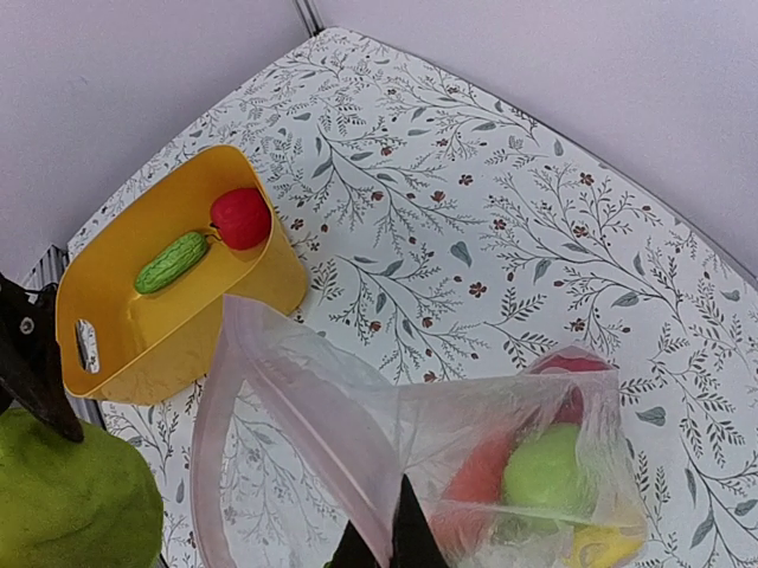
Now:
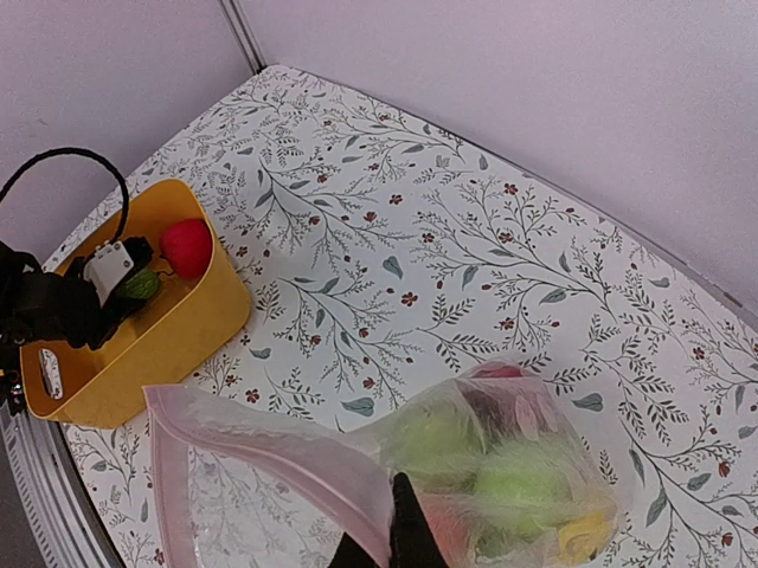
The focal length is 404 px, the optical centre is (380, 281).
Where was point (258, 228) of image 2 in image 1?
[316, 201]
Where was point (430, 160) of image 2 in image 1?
[502, 140]
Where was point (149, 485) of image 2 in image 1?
[186, 466]
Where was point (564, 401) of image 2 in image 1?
[628, 412]
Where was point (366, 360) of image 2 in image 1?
[429, 352]
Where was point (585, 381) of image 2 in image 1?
[651, 393]
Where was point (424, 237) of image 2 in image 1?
[495, 223]
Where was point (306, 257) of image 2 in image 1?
[367, 235]
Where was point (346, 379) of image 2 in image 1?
[406, 371]
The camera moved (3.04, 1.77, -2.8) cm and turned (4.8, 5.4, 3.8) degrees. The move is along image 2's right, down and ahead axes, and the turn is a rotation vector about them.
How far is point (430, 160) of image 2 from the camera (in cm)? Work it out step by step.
Match in image 1: (502, 140)
Lens distortion: too large to triangulate
Estimated depth ≈ 52.7 cm
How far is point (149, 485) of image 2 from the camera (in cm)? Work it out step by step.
Match in image 1: (186, 466)
Lens distortion: too large to triangulate
Estimated depth ≈ 37.5 cm
